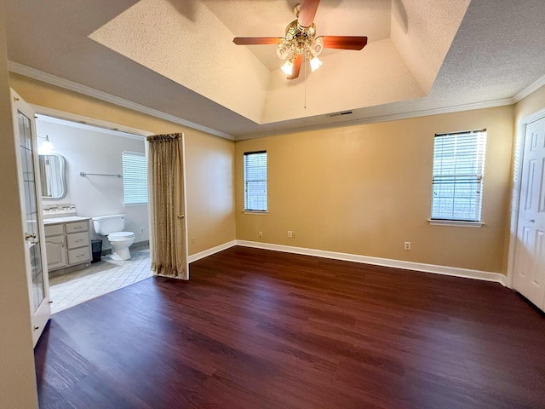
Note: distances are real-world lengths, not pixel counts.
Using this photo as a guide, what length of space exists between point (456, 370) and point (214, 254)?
3.75m

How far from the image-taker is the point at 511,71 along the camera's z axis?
2111mm

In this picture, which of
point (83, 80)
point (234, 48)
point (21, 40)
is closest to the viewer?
point (21, 40)

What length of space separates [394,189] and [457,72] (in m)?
1.73

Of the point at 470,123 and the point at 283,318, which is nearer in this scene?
the point at 283,318

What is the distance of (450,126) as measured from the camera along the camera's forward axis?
310cm

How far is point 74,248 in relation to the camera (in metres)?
3.43

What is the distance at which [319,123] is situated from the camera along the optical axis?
382cm

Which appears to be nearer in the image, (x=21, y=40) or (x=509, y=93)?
(x=21, y=40)

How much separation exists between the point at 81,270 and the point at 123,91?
294cm

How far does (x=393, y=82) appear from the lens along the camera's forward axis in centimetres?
283

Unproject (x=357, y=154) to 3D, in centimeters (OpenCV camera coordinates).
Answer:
(148, -87, 370)

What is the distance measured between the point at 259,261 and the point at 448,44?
3.64 meters

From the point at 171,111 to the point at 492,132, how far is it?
4602 millimetres

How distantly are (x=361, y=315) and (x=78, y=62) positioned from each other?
3.76 metres

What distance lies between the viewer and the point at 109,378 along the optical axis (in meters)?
1.50

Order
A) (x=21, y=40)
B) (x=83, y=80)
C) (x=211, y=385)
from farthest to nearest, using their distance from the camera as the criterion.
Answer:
(x=83, y=80) > (x=21, y=40) > (x=211, y=385)

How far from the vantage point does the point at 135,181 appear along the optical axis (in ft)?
15.8

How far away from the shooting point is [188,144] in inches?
147

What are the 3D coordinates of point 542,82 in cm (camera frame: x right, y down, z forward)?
(286, -129, 224)

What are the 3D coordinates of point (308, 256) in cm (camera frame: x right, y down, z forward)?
(71, 102, 414)

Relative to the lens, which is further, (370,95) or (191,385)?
(370,95)

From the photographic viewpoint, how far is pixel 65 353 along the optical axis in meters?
1.74
